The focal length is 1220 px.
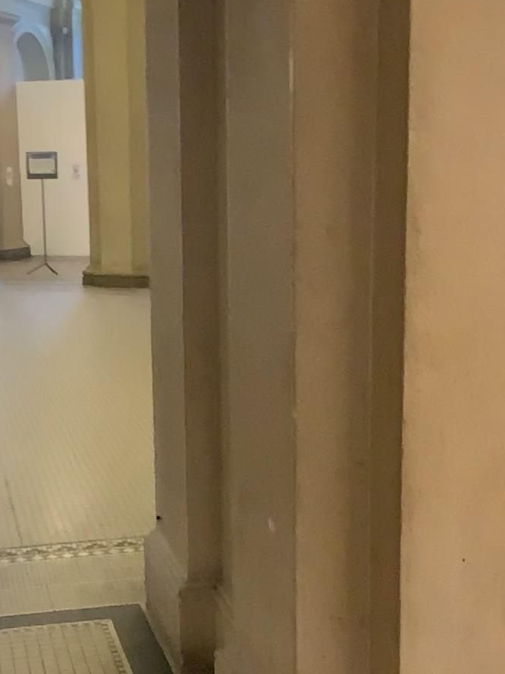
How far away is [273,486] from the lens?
280cm

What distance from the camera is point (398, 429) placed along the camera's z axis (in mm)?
2454

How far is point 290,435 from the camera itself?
8.81ft

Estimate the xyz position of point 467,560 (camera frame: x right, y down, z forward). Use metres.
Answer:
(0.44, 0.46, 2.50)

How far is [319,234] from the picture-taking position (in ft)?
8.48

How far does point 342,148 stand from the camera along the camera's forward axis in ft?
8.38

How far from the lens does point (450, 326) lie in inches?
95.5

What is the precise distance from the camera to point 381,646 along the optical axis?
105 inches

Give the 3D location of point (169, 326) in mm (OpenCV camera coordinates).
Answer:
(-251, -32, 3695)

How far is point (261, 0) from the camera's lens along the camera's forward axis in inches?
105

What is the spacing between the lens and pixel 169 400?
374 cm

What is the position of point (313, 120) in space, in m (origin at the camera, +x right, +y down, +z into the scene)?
(0.12, -0.45, 2.56)
